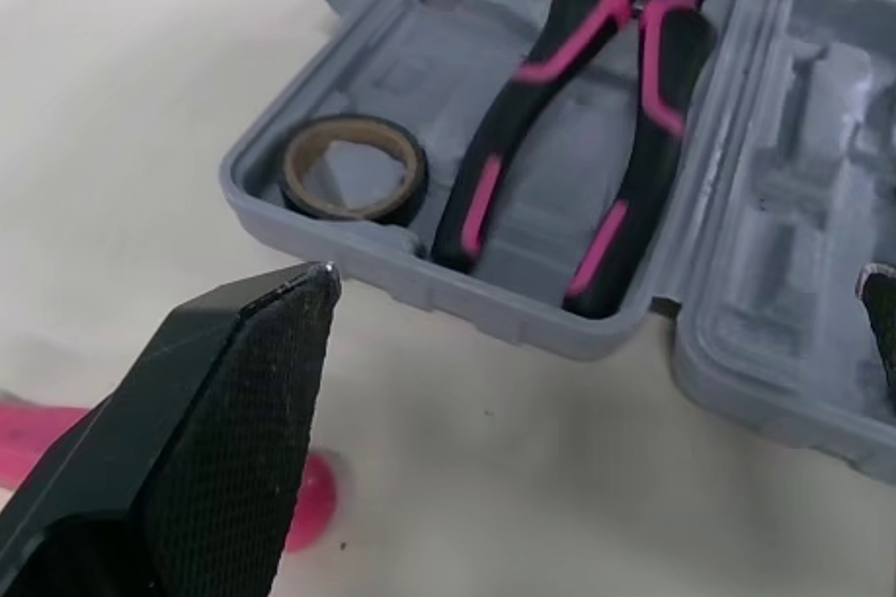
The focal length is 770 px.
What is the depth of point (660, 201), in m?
0.214
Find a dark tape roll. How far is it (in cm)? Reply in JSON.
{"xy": [313, 141], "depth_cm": 22.9}
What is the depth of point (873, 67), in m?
0.286
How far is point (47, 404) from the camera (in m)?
0.183
